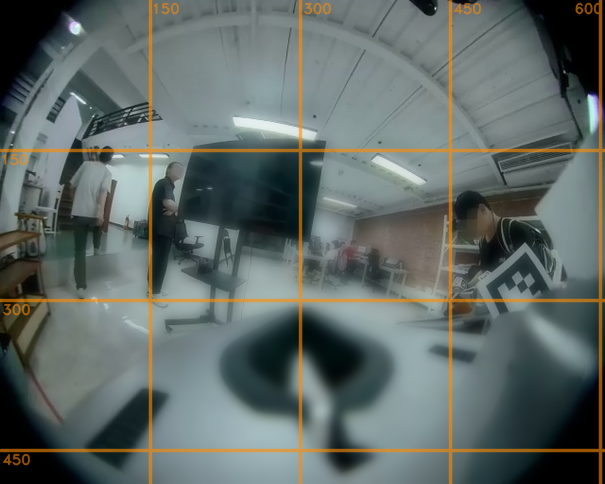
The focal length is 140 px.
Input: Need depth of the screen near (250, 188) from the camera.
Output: Roughly 0.9 m from the viewpoint.
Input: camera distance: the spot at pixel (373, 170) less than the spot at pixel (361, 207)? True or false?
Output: true
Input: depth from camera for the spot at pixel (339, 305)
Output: 2.3 m, roughly.
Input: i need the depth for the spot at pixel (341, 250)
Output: Approximately 3.3 m.
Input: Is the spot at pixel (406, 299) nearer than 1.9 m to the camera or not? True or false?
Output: false
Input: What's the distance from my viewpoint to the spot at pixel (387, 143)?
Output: Around 1.9 m.
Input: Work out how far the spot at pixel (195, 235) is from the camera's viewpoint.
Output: 3.1 m or so.
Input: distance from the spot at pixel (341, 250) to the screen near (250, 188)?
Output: Around 2.8 m, point to point.
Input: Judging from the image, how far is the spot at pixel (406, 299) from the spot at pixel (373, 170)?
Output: Looks like 3.3 m.
